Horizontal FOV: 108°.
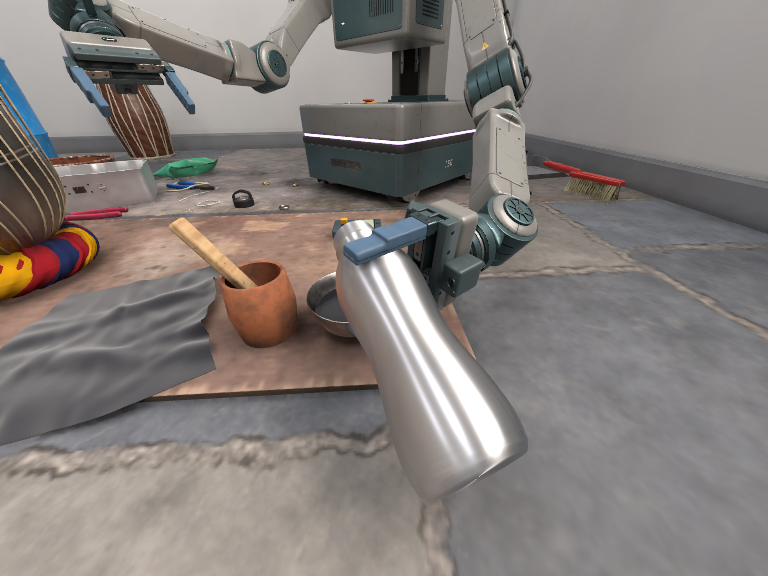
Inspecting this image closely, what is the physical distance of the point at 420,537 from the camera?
0.663 feet

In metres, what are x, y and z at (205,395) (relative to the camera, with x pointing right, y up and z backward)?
(-0.189, -0.114, -0.296)

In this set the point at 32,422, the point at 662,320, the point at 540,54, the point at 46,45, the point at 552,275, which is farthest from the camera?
the point at 46,45

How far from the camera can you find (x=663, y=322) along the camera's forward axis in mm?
390

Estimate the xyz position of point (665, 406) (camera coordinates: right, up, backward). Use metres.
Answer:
(0.286, -0.121, -0.285)

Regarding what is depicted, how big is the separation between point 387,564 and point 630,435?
0.798 ft

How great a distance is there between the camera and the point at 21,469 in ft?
0.802

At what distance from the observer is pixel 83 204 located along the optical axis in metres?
0.839

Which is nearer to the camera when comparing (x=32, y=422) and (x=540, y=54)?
(x=32, y=422)

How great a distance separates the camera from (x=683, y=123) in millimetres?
804

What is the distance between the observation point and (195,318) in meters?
0.388

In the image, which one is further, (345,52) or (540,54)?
(345,52)

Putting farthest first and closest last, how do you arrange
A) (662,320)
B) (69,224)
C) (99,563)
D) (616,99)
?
(616,99) → (69,224) → (662,320) → (99,563)

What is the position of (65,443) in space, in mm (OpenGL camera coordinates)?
(-299, -146, -263)

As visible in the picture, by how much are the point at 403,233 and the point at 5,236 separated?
615mm

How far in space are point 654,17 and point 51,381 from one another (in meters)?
1.635

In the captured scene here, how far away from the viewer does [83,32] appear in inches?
17.00

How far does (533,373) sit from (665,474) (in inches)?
4.82

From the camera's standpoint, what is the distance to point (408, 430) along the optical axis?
152mm

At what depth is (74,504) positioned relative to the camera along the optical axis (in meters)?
0.222

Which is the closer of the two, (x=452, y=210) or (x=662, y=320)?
(x=452, y=210)

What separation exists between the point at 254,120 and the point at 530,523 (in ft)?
7.689

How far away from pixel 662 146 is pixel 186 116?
2487mm
